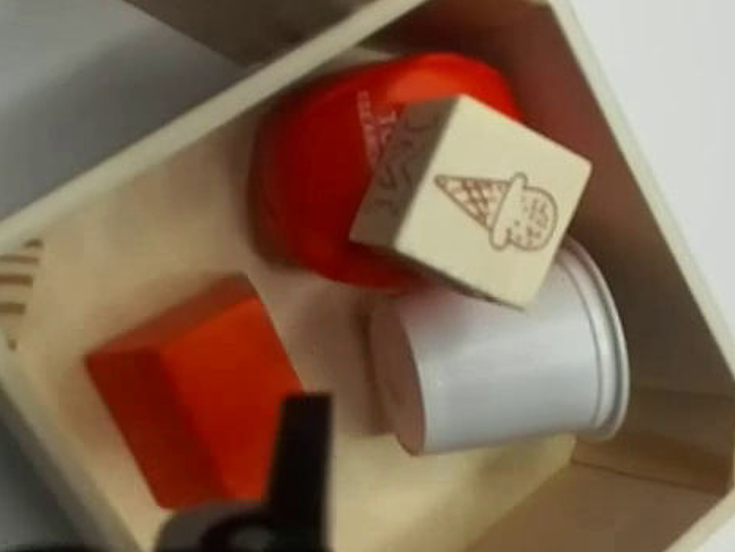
- Looking at this photo, what's the depth of the ice-cream stamp block @ column 503, row 207? In inches, please.
- 8.9 in.
- I need to know: is the orange block @ column 204, row 388 over 20 in from the camera?
- No.
- what is distance between pixel column 297, row 413 and the orange block @ column 204, row 388
In inches, please.
- 3.3 in.
